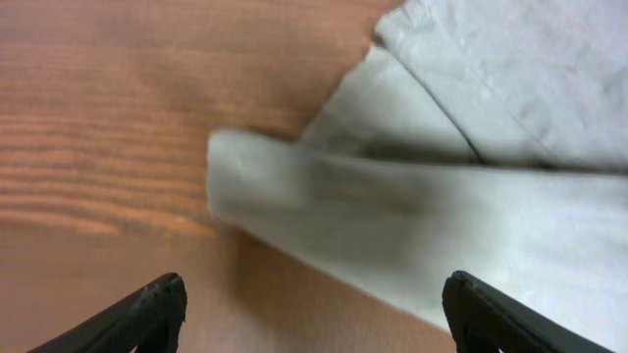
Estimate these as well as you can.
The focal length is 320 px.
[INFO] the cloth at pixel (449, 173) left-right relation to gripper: right
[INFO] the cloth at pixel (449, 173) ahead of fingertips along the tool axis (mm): 126
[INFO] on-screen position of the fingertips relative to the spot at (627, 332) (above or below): above
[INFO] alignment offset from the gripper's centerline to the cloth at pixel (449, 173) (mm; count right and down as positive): [91, 21]
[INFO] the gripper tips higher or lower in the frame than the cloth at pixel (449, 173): lower
